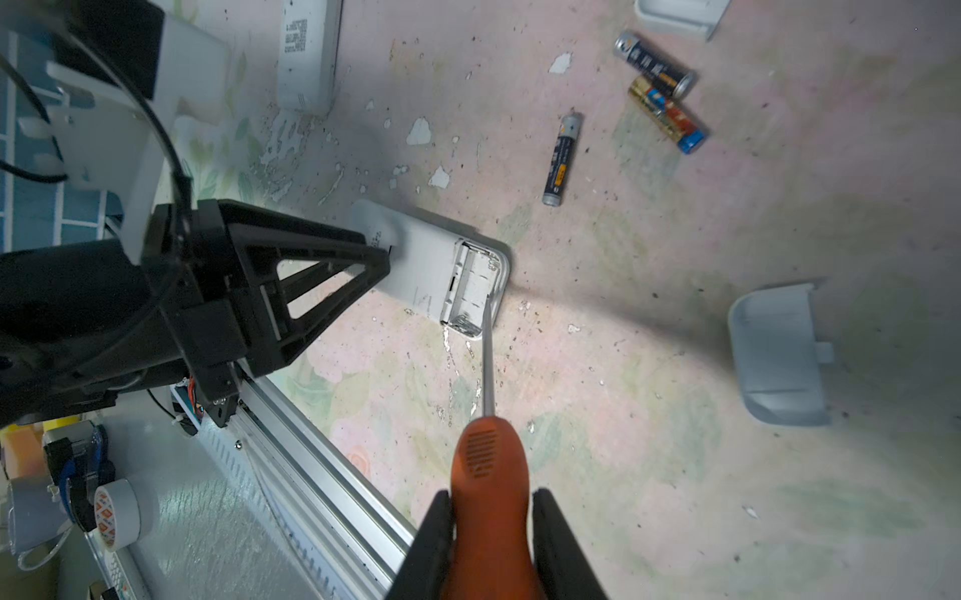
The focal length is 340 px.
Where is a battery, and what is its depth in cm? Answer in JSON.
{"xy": [672, 78], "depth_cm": 15.6}
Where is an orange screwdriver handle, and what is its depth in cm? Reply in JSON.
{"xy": [492, 571], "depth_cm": 7.1}
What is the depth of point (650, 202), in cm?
17.1
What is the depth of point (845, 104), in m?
0.137
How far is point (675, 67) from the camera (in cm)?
15.7
